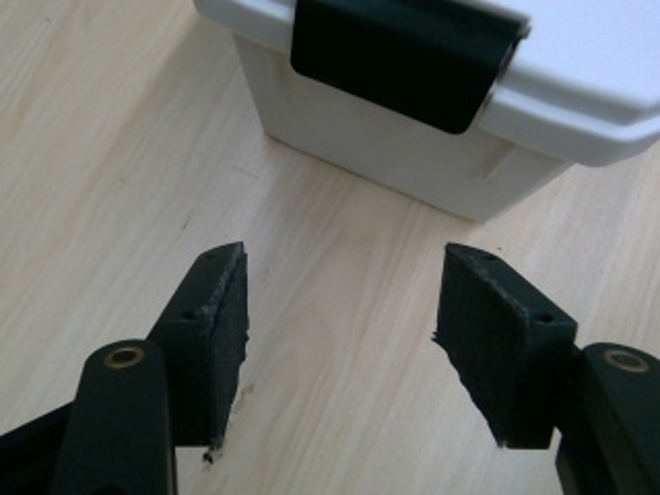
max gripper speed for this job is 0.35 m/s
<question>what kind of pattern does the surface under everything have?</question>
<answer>light wood grain</answer>
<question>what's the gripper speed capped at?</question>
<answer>the gripper speed is capped at 0.35 m/s.</answer>
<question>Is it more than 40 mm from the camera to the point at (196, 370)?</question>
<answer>Yes</answer>
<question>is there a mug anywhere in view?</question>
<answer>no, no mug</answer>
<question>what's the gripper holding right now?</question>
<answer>nothing, it's empty</answer>
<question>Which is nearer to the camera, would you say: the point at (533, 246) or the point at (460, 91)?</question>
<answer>The point at (460, 91)</answer>
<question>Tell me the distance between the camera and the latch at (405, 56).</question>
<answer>Roughly 141 mm</answer>
